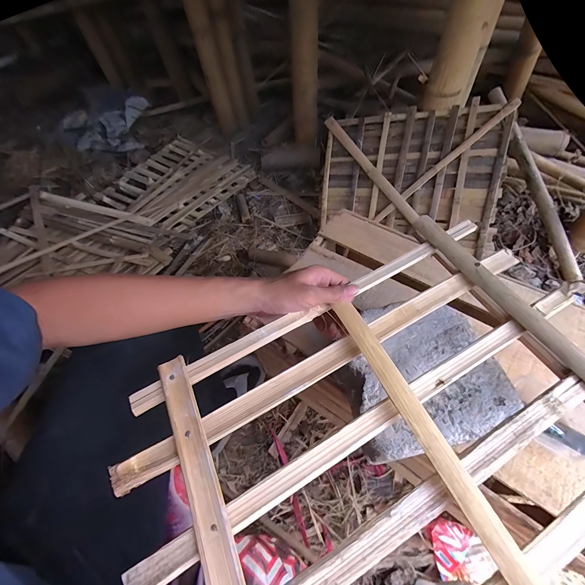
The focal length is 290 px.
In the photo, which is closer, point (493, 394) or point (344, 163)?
point (493, 394)

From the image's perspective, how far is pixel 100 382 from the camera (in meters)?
0.35

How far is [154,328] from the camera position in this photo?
0.34 metres

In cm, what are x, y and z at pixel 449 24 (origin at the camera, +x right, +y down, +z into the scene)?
(38.7, -66.0, 71.6)

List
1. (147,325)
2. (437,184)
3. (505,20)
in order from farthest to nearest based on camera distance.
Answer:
(505,20), (437,184), (147,325)

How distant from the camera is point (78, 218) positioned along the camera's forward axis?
933mm

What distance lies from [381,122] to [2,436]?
1.30 metres

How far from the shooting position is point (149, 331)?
0.34m

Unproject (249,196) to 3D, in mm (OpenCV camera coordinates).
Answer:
(-190, -424, 1279)

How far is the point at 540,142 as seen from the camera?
46.14 inches

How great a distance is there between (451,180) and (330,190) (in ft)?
1.22

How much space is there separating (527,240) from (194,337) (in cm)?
115.5

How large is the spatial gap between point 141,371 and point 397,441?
1.048 ft

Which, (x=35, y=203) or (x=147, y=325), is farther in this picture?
(x=35, y=203)

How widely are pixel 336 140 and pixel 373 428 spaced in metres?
1.00

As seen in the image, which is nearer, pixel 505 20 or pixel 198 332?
pixel 198 332

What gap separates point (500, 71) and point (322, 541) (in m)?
1.81

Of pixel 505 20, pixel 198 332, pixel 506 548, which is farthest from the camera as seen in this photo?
pixel 505 20

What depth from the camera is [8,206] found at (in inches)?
37.81

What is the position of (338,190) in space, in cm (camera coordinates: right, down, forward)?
(16.2, -35.8, 101.5)

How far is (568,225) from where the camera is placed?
100.5cm

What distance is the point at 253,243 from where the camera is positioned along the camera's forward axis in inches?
42.39

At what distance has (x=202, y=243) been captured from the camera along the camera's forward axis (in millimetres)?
1089
